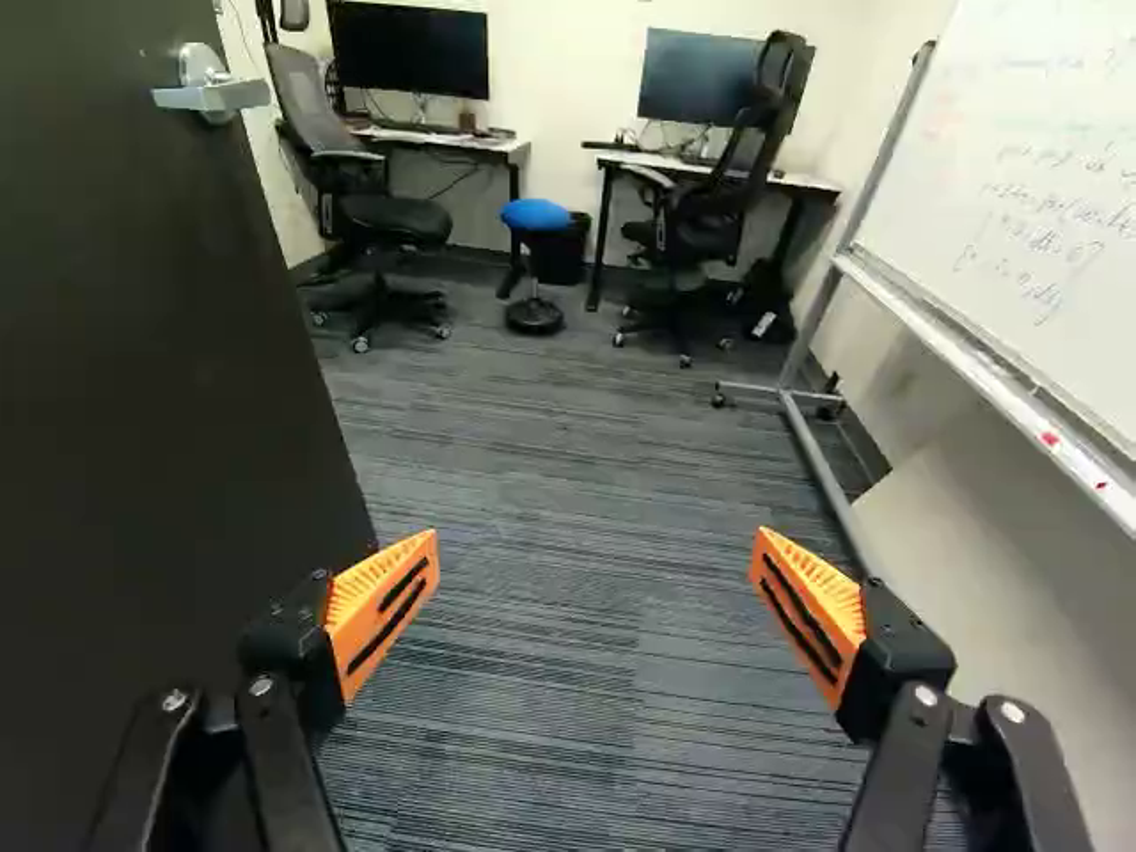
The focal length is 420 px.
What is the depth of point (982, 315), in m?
0.89
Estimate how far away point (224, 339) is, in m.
0.53
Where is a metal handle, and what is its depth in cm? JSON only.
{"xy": [210, 93], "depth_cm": 42.3}
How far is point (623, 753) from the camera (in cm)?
86.3
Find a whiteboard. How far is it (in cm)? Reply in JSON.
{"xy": [1000, 217], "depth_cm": 87.1}
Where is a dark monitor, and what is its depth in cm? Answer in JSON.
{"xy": [409, 48], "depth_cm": 212.8}
